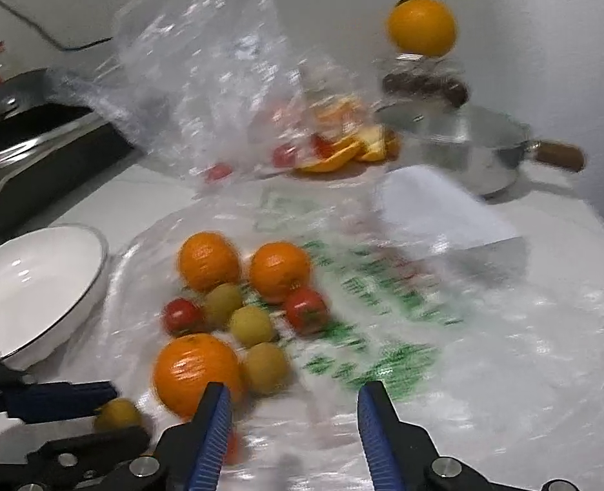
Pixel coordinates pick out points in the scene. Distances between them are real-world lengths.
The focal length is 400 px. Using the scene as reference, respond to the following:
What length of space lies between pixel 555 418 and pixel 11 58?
105.3cm

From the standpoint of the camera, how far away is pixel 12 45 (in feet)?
2.174

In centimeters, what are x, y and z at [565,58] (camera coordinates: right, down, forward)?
(44.1, -32.8, 50.8)

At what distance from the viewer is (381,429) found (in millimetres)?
87

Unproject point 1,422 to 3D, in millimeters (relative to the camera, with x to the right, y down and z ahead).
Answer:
(-182, 102, 171)

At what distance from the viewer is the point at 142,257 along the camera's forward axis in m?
0.234

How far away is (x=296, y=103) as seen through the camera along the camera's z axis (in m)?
0.403

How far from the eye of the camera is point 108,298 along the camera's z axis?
206 mm

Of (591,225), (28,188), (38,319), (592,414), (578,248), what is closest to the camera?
(592,414)

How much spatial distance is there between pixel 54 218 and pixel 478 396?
18.01 inches

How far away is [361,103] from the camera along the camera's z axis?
0.489 metres

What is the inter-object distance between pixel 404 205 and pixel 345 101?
303 mm

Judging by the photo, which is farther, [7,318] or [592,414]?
[7,318]

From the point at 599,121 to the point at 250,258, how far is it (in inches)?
26.57

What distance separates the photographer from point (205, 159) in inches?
15.99

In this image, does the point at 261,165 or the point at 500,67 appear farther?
the point at 500,67

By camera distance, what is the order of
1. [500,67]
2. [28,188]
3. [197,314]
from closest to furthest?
1. [197,314]
2. [28,188]
3. [500,67]

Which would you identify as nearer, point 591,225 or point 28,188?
point 591,225

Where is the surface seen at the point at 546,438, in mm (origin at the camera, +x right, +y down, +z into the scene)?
(115, 86, 143)

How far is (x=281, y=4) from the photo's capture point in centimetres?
57.3

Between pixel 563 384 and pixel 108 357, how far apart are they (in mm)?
245

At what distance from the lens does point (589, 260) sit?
10.88 inches

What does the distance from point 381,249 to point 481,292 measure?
6.7 centimetres
